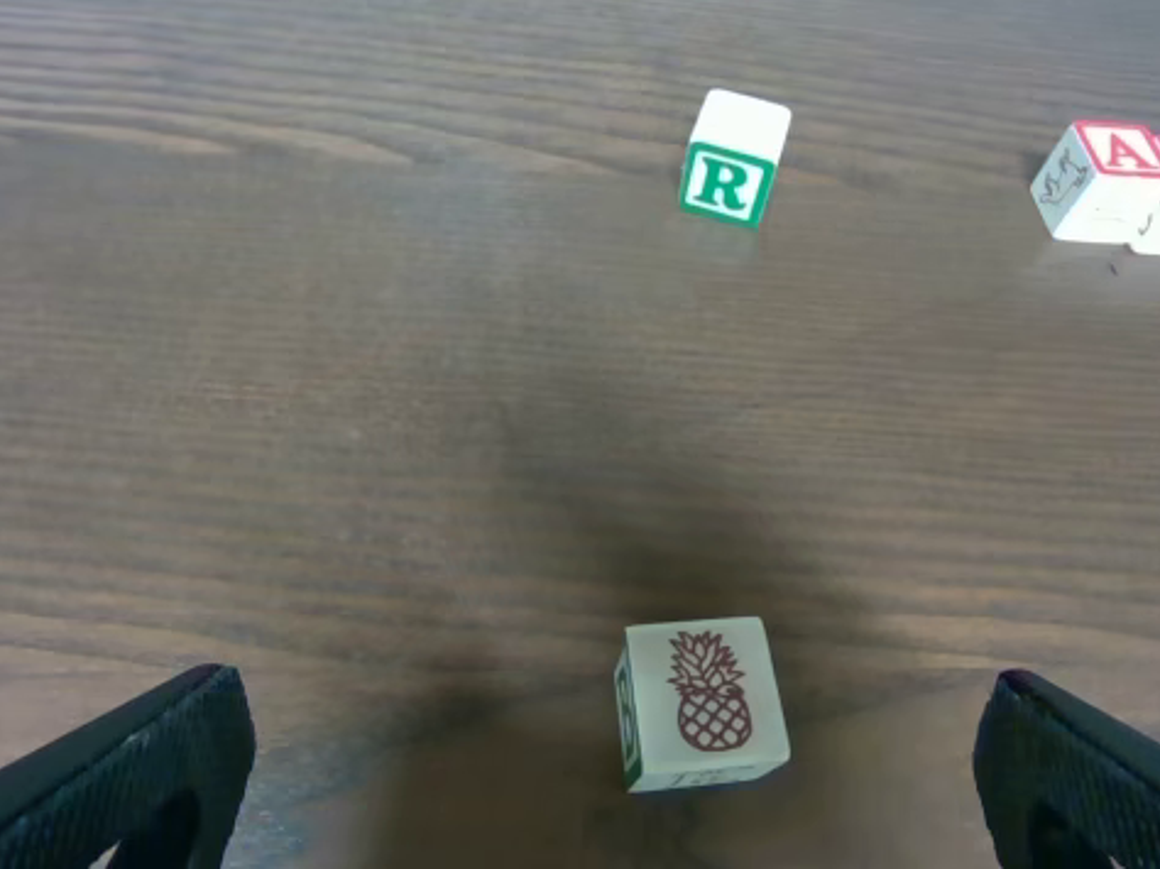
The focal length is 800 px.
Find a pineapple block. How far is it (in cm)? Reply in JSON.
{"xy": [703, 725], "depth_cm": 15.7}
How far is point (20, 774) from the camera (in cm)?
6.6
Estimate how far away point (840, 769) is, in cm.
18.3
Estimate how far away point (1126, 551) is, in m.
0.22
